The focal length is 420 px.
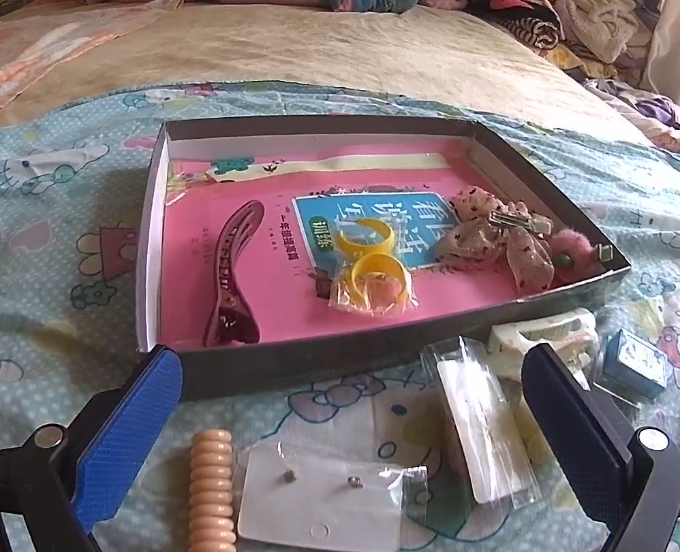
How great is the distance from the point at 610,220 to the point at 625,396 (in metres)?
0.210

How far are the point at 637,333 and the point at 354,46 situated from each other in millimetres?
633

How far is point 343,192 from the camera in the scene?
31.6 cm

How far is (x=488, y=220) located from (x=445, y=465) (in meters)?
0.170

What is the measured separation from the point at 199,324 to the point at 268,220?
97mm

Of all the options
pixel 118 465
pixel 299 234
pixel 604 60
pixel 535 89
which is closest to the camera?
pixel 118 465

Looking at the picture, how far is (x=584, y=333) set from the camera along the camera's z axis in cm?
20.5

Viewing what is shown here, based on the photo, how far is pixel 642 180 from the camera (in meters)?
0.444

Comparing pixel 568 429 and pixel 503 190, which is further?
pixel 503 190

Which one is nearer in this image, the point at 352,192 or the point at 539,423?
the point at 539,423

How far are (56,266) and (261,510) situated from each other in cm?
19.6

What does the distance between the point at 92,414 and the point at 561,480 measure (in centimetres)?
19.7

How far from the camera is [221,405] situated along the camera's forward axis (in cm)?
18.1

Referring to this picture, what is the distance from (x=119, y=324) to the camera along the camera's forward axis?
0.206 m

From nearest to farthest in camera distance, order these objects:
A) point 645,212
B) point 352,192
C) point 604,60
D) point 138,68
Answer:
point 352,192
point 645,212
point 138,68
point 604,60

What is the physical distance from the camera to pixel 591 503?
6.6 cm

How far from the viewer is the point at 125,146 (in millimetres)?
325

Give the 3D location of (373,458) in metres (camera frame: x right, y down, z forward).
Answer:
(0.014, 0.081, 0.173)

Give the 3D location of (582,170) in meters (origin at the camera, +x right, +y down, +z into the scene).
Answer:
(0.284, -0.118, 0.422)

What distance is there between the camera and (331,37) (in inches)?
28.26

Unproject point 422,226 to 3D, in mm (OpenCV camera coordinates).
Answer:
(60, -35, 297)

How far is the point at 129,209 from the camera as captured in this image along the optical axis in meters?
0.273

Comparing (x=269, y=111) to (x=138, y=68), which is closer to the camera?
(x=269, y=111)
